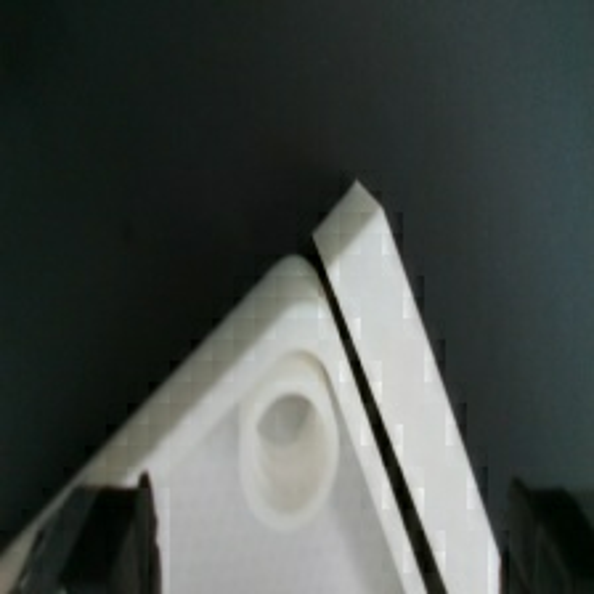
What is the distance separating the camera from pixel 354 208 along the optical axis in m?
0.146

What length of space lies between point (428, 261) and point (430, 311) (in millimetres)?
12

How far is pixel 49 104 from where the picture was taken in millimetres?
138

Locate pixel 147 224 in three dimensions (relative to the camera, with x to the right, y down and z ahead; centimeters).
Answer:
(-5.5, -1.4, 14.9)

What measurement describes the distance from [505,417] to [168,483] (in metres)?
0.143

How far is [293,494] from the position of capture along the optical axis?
0.147m

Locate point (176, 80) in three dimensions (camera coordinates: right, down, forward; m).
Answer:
(-0.042, -0.040, 0.142)

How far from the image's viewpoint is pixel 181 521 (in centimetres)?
16.9

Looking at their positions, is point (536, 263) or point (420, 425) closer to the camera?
point (420, 425)

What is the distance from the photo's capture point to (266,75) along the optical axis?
14.6cm

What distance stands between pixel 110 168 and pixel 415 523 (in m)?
0.137

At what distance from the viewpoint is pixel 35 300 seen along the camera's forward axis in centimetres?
14.8

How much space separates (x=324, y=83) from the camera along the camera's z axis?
150mm

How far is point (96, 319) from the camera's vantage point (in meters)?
0.152

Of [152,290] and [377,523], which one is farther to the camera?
[377,523]

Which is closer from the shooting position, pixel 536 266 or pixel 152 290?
pixel 152 290

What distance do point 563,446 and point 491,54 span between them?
0.108 m

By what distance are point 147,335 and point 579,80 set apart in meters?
0.174

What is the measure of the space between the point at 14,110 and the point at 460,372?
0.174 metres

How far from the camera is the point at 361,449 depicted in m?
0.148

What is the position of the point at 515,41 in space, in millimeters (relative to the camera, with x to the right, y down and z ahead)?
(80, -53, 157)
